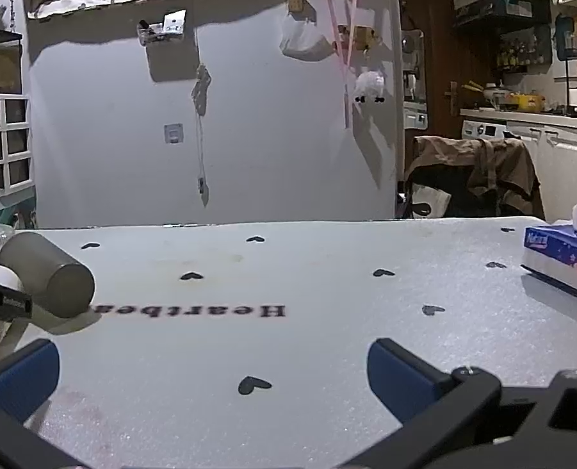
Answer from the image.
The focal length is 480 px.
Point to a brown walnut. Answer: There isn't a brown walnut in this view.
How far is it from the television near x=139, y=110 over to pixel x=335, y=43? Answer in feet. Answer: I'd need a view that shows the television, and this one doesn't.
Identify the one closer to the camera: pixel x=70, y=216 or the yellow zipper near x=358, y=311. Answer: I'd need a view that shows the yellow zipper, and this one doesn't.
